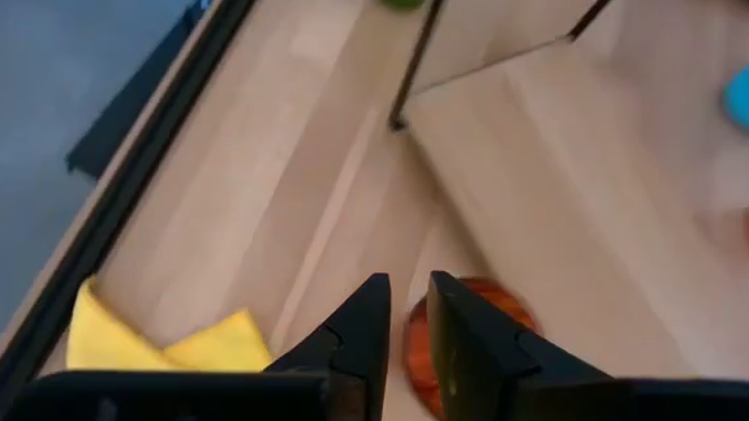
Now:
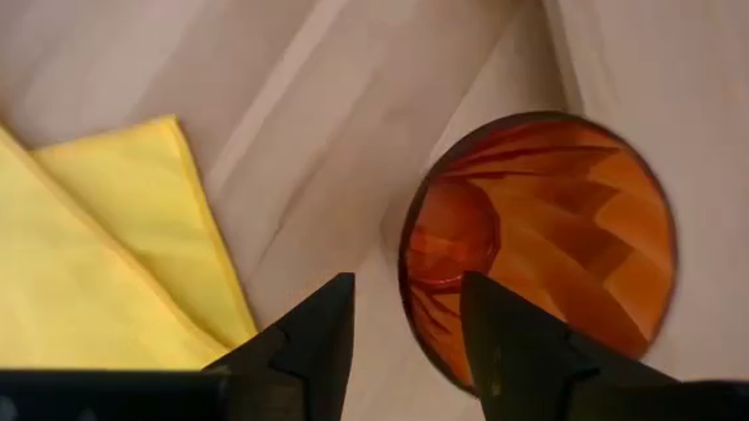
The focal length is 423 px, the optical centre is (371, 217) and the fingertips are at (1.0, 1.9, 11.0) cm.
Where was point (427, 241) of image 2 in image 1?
[418, 357]
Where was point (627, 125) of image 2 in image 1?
[521, 274]
